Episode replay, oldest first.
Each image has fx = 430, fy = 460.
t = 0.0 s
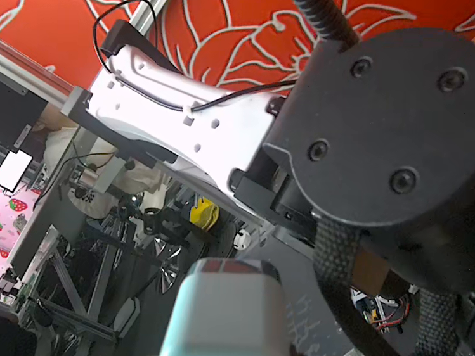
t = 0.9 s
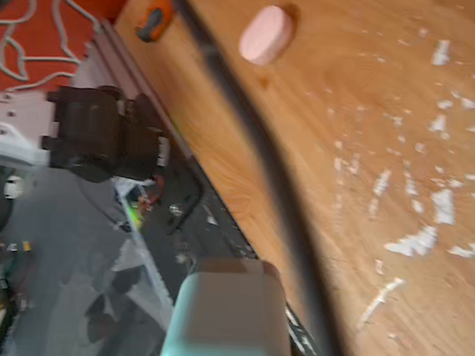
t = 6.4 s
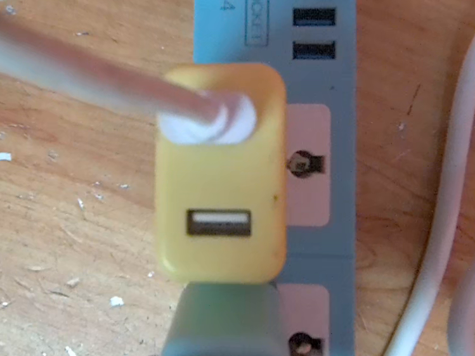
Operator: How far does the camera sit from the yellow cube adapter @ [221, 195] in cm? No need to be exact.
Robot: 9
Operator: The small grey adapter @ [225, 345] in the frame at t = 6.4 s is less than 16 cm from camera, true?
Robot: Yes
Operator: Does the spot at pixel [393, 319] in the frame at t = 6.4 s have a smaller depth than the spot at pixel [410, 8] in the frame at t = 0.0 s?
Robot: Yes
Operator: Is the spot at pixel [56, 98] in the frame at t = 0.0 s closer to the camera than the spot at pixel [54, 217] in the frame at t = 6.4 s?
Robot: No
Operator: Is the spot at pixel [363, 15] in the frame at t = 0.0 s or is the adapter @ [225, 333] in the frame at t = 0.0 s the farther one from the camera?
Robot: spot at pixel [363, 15] in the frame at t = 0.0 s
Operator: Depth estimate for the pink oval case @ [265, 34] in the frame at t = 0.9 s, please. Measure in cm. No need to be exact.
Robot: 43
